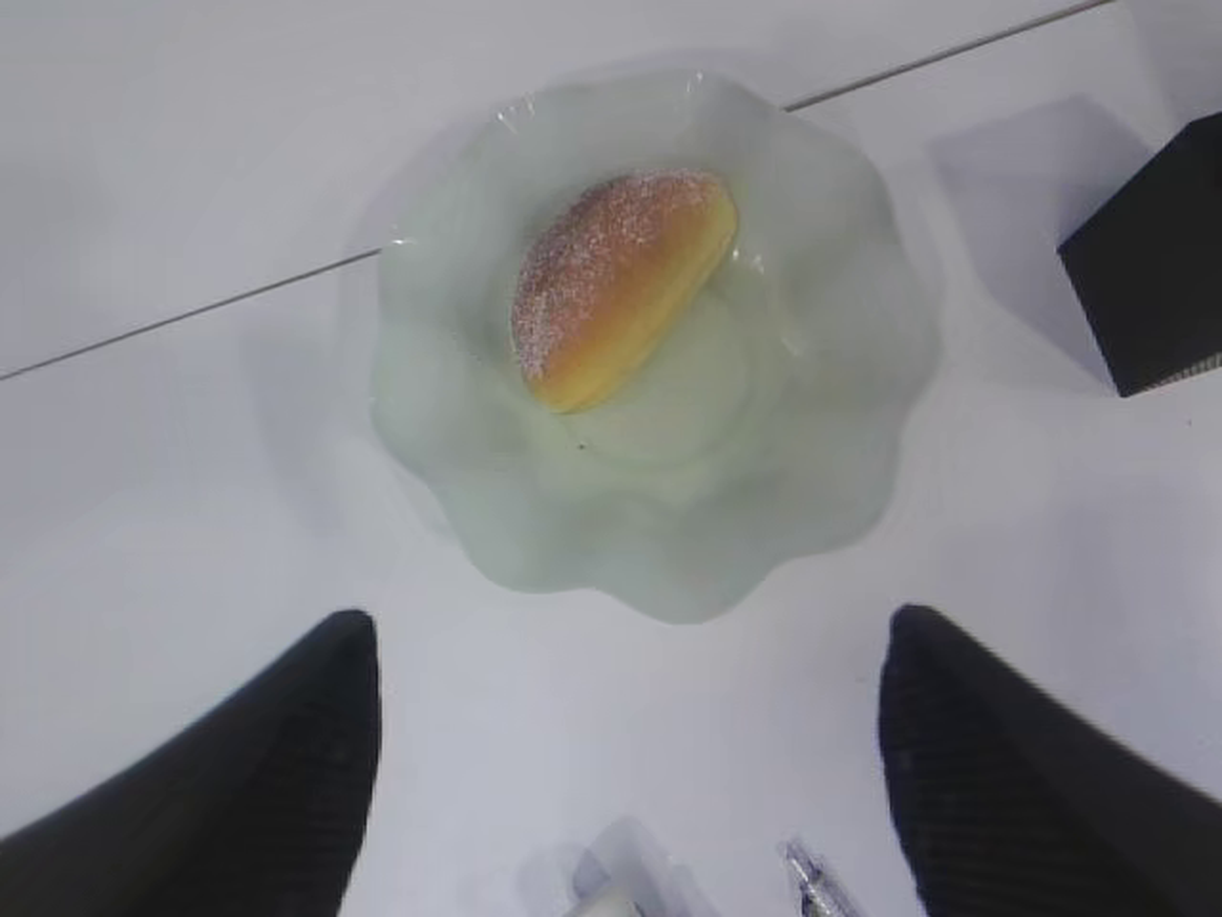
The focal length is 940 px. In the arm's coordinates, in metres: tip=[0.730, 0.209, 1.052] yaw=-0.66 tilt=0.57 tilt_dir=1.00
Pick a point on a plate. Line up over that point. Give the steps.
Plate: at (745, 457)
Where the gripper would land: (657, 637)
Gap right in the picture ≈ 0.038 m
Gap up in the picture ≈ 0.075 m
Picture right, in the arm's axes = (cos(yaw), sin(yaw)) = (cos(-0.66), sin(-0.66)) = (0.790, -0.613)
Picture up, in the arm's axes = (-sin(yaw), cos(yaw)) = (0.613, 0.790)
Move = gap right · picture right + gap up · picture up = 0.038 · (0.790, -0.613) + 0.075 · (0.613, 0.790) = (0.076, 0.036) m
New position = tip + move = (0.730, 0.209) + (0.076, 0.036) = (0.806, 0.245) m
Distance to move = √(0.076² + 0.036²) = 0.084 m
Lined up before the move (within 0.02 m)? 0.084 ≥ 0.02, so no
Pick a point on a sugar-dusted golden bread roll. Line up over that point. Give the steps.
Sugar-dusted golden bread roll: at (617, 268)
Where the gripper would land: (657, 637)
Gap right in the picture ≈ -0.013 m
Gap up in the picture ≈ 0.136 m
Picture right, in the arm's axes = (cos(yaw), sin(yaw)) = (cos(-0.66), sin(-0.66)) = (0.790, -0.613)
Picture up, in the arm's axes = (-sin(yaw), cos(yaw)) = (0.613, 0.790)
Move = gap right · picture right + gap up · picture up = -0.013 · (0.790, -0.613) + 0.136 · (0.613, 0.790) = (0.073, 0.115) m
New position = tip + move = (0.730, 0.209) + (0.073, 0.115) = (0.803, 0.324) m
Distance to move = √(0.073² + 0.115²) = 0.136 m
Lined up before the move (within 0.02 m)? 0.136 ≥ 0.02, so no
